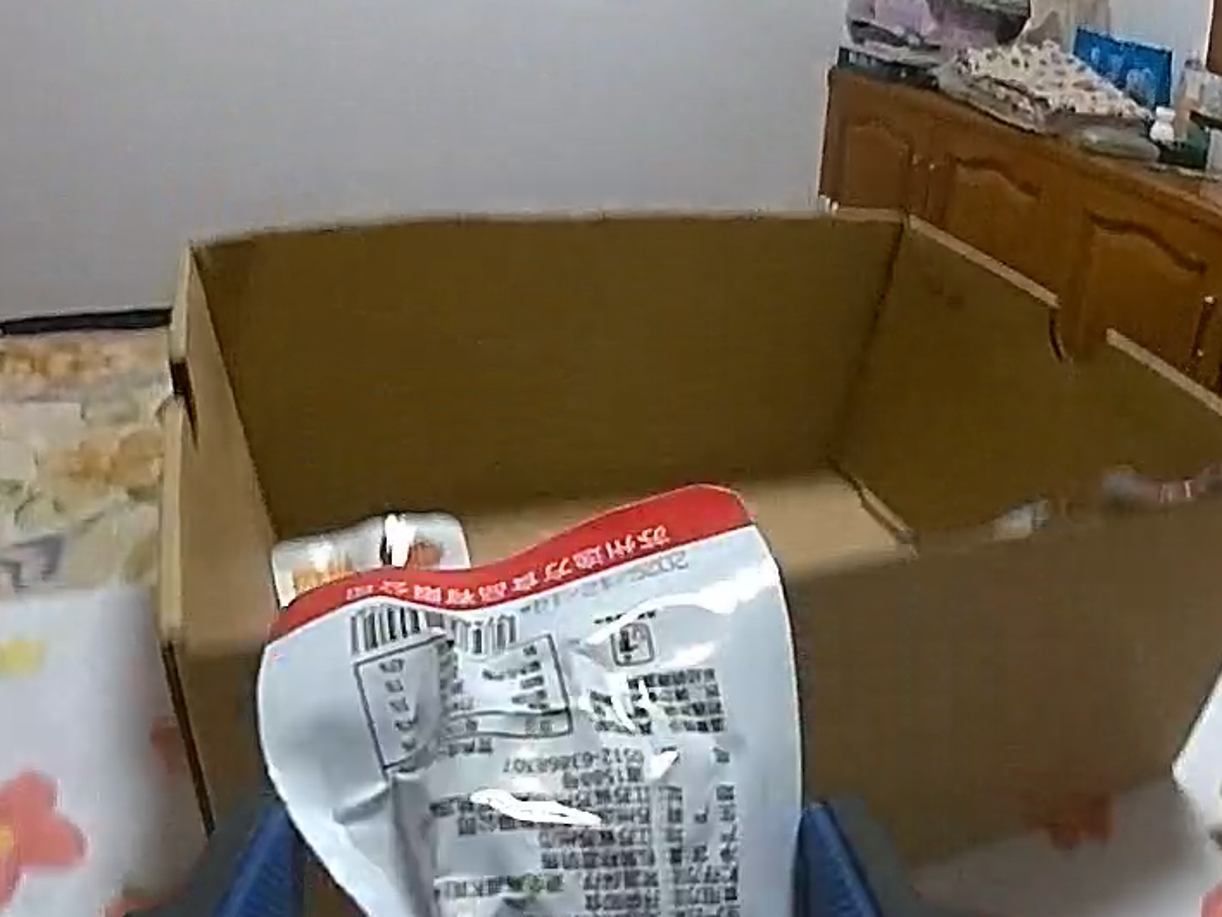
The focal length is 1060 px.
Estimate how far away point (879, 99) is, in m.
2.041
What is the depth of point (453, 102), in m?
1.986
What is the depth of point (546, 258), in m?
0.399
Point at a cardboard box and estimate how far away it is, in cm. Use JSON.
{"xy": [875, 384], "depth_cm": 46.0}
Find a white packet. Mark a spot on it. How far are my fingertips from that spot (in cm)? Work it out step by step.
Where the fingertips would meet: pixel (555, 821), depth ≈ 13.1 cm
White packet: pixel (541, 765), depth ≈ 11.1 cm
Ahead = object depth − fingertip depth = 11.1 − 13.1 = -2.0 cm
Right of the fingertips ≈ -0.1 cm
Down from the fingertips ≈ -1.1 cm
Straight-line distance = √(ahead² + right² + down²) = √((-2.0)² + (-0.1)² + (-1.1)²) = 2.3 cm
